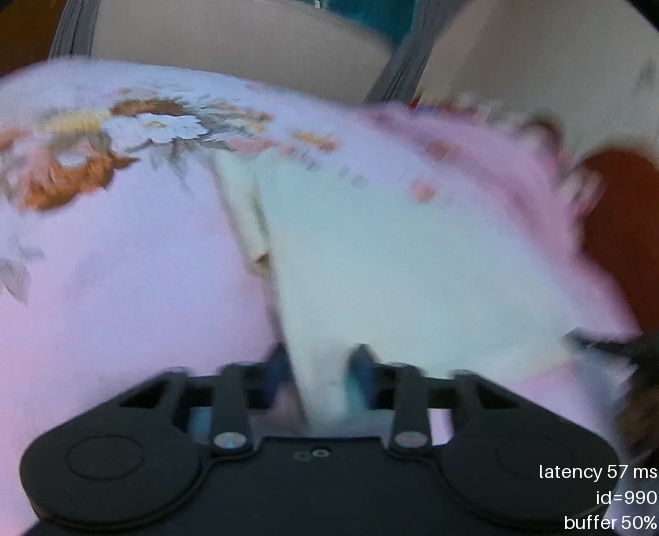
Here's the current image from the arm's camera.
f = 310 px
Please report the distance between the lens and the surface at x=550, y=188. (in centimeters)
~65.9 cm
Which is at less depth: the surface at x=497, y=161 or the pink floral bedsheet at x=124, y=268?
the pink floral bedsheet at x=124, y=268
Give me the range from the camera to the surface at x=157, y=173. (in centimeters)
~21.2 cm
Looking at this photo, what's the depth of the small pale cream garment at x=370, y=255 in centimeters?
~24.1 cm
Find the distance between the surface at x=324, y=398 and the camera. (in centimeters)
~13.2 cm
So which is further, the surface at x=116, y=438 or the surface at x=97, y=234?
the surface at x=97, y=234
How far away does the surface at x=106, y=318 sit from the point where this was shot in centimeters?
~11.5 cm
